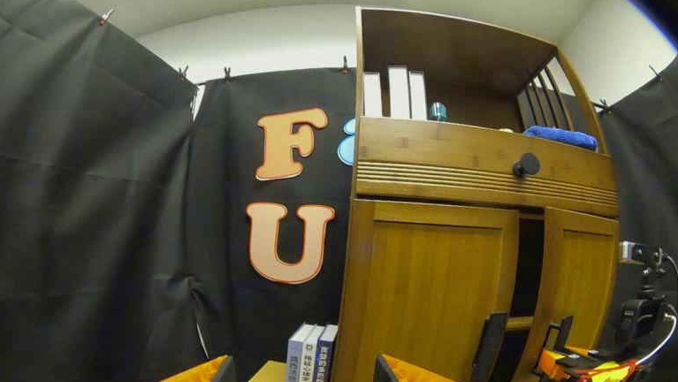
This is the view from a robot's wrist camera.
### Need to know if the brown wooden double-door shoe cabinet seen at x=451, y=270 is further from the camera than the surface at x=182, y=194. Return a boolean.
false

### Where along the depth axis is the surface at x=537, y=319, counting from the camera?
roughly 35.1 cm

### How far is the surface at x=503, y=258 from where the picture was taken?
roughly 39.1 cm

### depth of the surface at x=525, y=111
roughly 80.5 cm

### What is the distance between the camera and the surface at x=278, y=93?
roughly 112.8 cm

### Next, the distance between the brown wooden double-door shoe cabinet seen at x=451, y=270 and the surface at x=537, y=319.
roughly 21.0 cm

